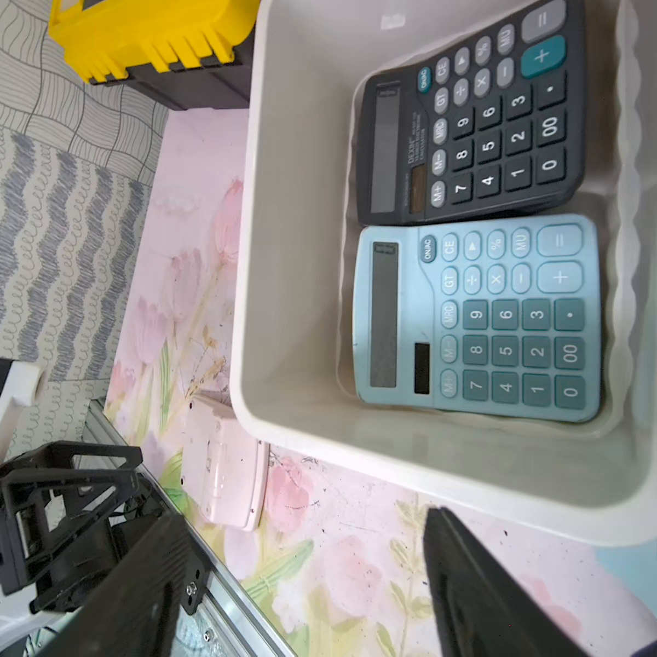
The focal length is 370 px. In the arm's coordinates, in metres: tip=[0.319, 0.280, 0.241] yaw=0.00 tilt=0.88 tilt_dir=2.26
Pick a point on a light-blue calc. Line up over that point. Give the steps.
Light-blue calc: pixel (480, 318)
Where the gripper would land: (419, 475)
Offset right in the image: about 0.009 m
Offset up in the image: about 0.078 m
Image right, in the arm's axes = (cos(yaw), sin(yaw)) = (cos(0.00), sin(0.00)) = (1.000, 0.000)
Image up, in the arm's axes = (-sin(yaw), cos(yaw)) = (0.000, 1.000)
Move = offset right * image right + offset up * image up = 0.009 * (1.000, 0.000) + 0.078 * (0.000, 1.000) = (0.009, 0.078) m
Goal = tip + move = (0.319, 0.280) + (0.009, 0.078) = (0.328, 0.358) m
Length of the move = sqrt(0.009^2 + 0.078^2) = 0.079 m
Lined up before the move (within 0.02 m)? 0.079 >= 0.02, so no
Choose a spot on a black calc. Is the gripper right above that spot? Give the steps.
Black calc: pixel (475, 120)
Where the gripper would land: (419, 475)
Offset right in the image: about 0.017 m
Offset up in the image: about 0.201 m
Image right, in the arm's axes = (cos(yaw), sin(yaw)) = (cos(0.00), sin(0.00)) = (1.000, 0.000)
Image up, in the arm's axes = (-sin(yaw), cos(yaw)) = (0.000, 1.000)
Move = offset right * image right + offset up * image up = 0.017 * (1.000, 0.000) + 0.201 * (0.000, 1.000) = (0.017, 0.201) m
Goal = tip + move = (0.319, 0.280) + (0.017, 0.201) = (0.336, 0.481) m
Length of the move = sqrt(0.017^2 + 0.201^2) = 0.202 m
Lined up (within 0.02 m)? 0.202 >= 0.02, so no
